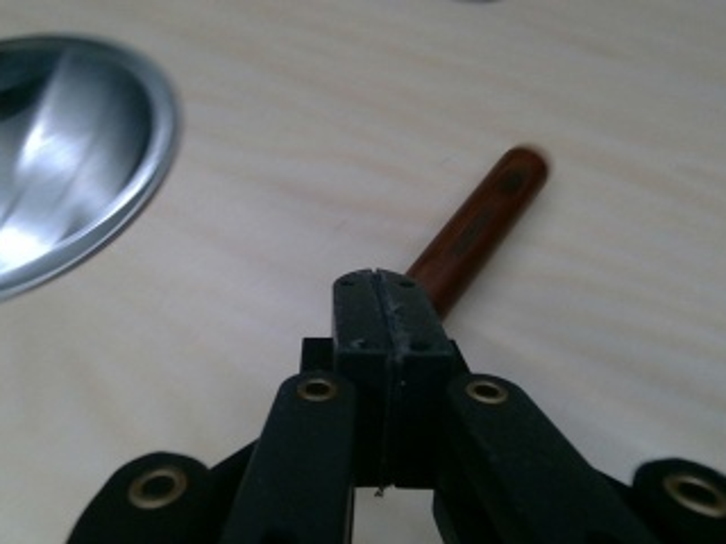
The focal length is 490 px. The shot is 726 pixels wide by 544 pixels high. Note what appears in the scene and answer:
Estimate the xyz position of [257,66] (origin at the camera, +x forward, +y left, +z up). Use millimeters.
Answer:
(220, 48, 93)

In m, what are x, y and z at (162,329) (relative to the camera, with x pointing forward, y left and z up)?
(0.154, 0.065, -0.019)

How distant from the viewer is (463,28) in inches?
9.16

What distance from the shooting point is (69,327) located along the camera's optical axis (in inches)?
6.05

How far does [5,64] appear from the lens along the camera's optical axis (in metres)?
0.208

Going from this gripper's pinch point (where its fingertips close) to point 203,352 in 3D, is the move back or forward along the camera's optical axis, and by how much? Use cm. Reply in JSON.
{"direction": "forward", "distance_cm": 3.8}

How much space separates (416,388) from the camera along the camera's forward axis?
0.242 feet

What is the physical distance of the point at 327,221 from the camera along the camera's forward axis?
0.177 meters

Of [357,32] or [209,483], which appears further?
[357,32]

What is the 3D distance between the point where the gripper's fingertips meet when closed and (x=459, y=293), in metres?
0.053

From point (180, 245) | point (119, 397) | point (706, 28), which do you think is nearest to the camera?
point (119, 397)

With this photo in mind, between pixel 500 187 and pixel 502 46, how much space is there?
9.4 centimetres

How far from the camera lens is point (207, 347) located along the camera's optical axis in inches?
5.97

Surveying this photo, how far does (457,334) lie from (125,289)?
0.362ft

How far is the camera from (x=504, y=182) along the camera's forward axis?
170mm

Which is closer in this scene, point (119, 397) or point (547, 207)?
point (119, 397)

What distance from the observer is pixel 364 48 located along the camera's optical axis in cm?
22.6

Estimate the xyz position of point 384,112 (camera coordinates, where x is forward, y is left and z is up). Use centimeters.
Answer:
(20.5, -0.8, 6.6)

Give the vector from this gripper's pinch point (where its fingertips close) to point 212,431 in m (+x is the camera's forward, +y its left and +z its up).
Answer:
(0.026, 0.043, -0.040)

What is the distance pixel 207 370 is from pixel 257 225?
0.055 m

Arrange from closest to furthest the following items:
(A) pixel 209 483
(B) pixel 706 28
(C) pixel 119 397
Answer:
(A) pixel 209 483, (C) pixel 119 397, (B) pixel 706 28

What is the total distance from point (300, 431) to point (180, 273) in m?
0.120

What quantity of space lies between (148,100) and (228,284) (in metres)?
0.095

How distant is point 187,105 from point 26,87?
0.069 meters

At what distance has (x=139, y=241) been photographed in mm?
171

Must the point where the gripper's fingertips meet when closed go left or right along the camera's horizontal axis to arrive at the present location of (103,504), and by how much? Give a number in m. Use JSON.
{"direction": "left", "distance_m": 0.027}
